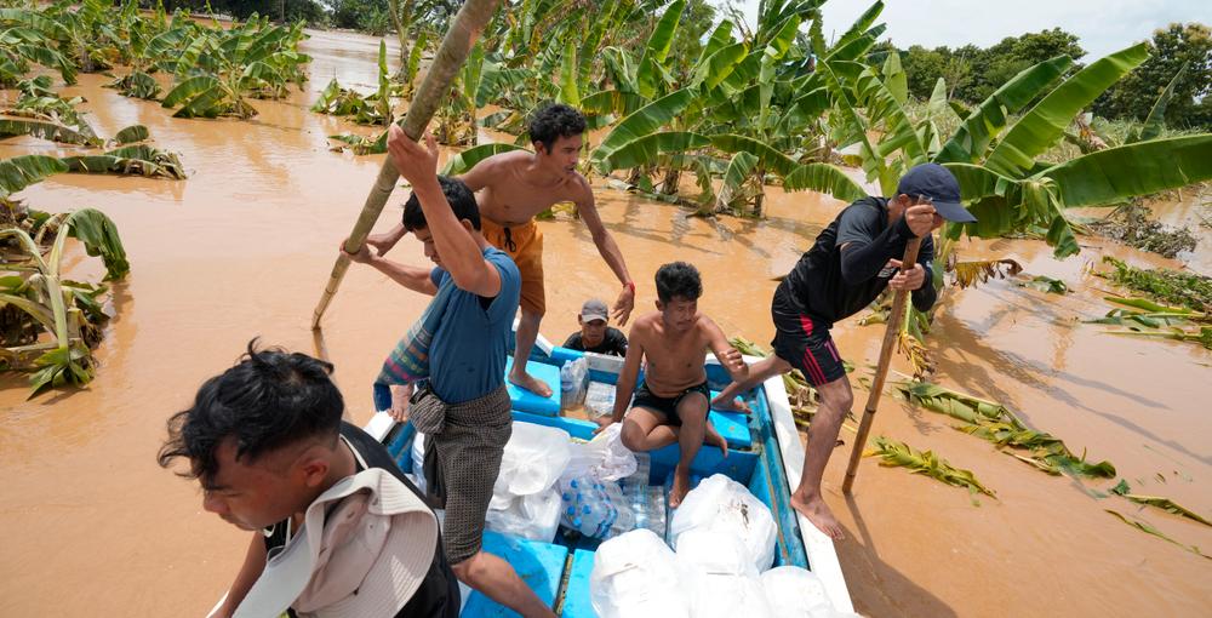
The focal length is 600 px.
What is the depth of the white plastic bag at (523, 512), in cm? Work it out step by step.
Endpoints: (487, 515), (560, 515)
Actual size ≈ 31.4 cm
Size in the image = 560 − 487 = 73 px
Depth = focal length × actual size ÷ size in the image = 600 × 31.4 ÷ 73 = 258.1 cm
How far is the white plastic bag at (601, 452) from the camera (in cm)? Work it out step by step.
Endpoints: (565, 469), (637, 469)
Actual size ≈ 35.9 cm
Size in the image = 637 − 565 = 72 px
Depth = focal length × actual size ÷ size in the image = 600 × 35.9 ÷ 72 = 299.2 cm
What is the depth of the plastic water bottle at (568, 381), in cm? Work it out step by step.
Endpoints: (567, 360), (568, 407)
Actual size ≈ 28.8 cm
Size in the image = √((568 − 567)² + (407 − 360)²) = 47 px
Depth = focal length × actual size ÷ size in the image = 600 × 28.8 ÷ 47 = 367.7 cm
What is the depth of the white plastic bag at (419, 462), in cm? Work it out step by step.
Endpoints: (418, 432), (421, 491)
Actual size ≈ 27.7 cm
Size in the image = √((421 − 418)² + (491 − 432)²) = 59 px
Depth = focal length × actual size ÷ size in the image = 600 × 27.7 ÷ 59 = 281.7 cm
